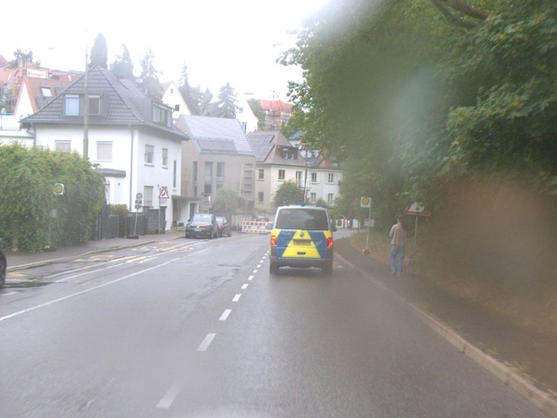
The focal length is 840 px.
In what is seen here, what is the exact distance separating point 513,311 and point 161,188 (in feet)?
154

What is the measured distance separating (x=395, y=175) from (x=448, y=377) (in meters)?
26.9

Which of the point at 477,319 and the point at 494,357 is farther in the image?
the point at 477,319

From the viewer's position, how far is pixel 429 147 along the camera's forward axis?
16.3 metres

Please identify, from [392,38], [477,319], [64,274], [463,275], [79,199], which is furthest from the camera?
[79,199]

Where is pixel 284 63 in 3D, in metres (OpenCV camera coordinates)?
(0.26, -5.60, 33.79)

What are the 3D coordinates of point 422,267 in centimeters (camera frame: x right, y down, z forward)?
(411, 159, 2374)

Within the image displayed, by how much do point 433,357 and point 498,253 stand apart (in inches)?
468

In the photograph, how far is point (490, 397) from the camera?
296 inches

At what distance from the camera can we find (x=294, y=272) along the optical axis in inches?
992

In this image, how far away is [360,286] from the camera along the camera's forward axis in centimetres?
2043

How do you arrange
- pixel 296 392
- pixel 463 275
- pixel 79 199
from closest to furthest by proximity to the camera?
pixel 296 392
pixel 463 275
pixel 79 199

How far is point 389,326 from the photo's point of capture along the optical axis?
12.7 m

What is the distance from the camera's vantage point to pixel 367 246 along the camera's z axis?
41.2m

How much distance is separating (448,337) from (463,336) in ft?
2.65

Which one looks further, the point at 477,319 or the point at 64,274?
the point at 64,274

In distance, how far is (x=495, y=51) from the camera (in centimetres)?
1436

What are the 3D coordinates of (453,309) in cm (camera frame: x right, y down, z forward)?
(293, 160, 1385)

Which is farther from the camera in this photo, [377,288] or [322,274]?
[322,274]

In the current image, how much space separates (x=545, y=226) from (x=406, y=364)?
9.73 metres

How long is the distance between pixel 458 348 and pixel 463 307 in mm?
3967

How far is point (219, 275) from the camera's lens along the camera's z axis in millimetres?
23217

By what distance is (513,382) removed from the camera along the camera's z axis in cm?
804
